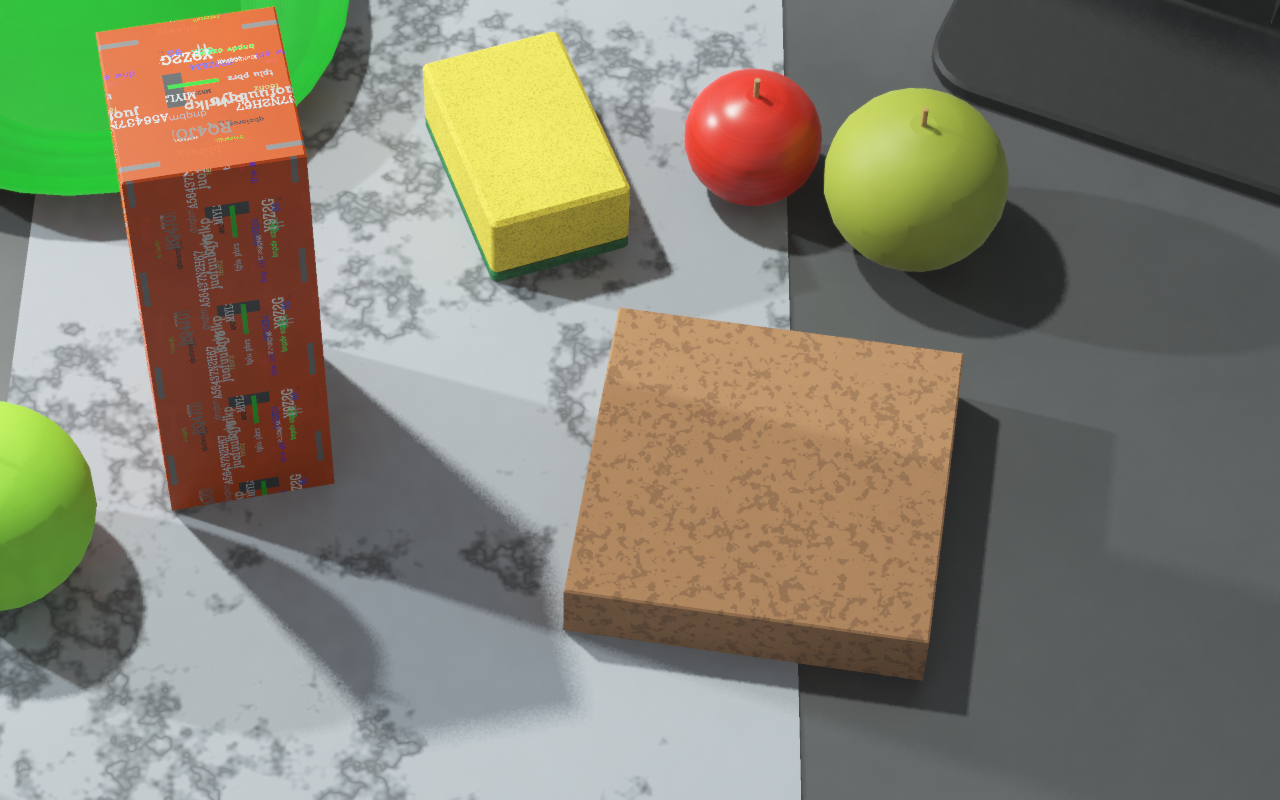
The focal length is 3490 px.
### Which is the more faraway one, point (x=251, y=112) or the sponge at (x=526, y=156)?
the sponge at (x=526, y=156)

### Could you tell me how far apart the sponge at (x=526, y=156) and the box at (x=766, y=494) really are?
0.6 feet

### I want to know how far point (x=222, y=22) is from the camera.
4.3 feet

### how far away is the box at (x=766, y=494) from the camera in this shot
4.6 feet

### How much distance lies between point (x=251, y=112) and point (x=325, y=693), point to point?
0.8 feet

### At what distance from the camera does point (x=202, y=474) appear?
4.6 feet

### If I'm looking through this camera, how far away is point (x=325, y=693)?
4.5 feet

